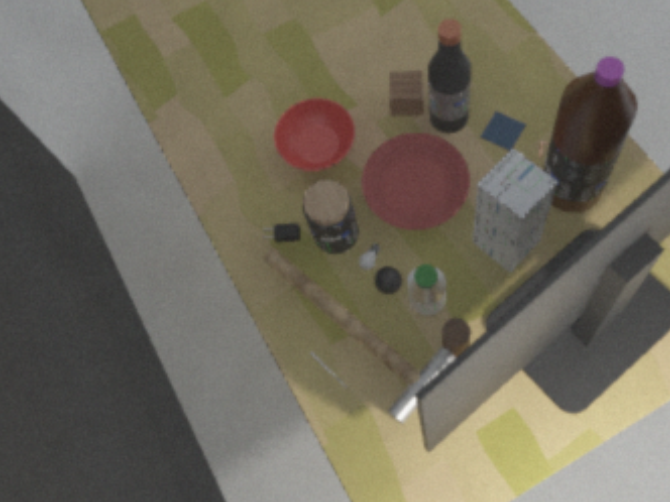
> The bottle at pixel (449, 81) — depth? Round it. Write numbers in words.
forty-three inches
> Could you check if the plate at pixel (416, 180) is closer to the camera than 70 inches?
yes
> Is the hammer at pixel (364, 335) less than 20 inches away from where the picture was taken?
no
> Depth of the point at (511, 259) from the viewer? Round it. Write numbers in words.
forty-three inches
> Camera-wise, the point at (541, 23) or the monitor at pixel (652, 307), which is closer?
the monitor at pixel (652, 307)
